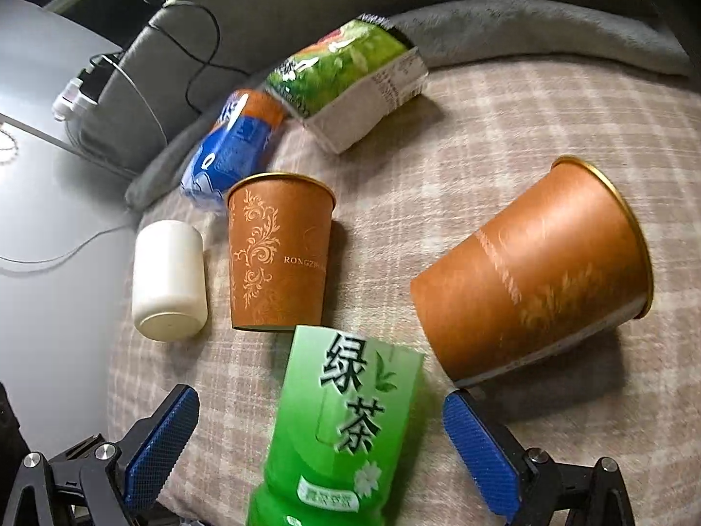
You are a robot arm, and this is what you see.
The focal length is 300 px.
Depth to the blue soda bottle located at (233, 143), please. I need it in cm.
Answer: 23.2 centimeters
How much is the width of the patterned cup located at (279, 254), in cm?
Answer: 5.7 centimeters
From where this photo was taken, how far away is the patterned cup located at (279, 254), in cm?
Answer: 15.2 centimeters
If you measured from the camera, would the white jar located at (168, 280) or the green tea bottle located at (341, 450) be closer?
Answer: the green tea bottle
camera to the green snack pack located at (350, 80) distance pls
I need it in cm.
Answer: 14.6 centimeters
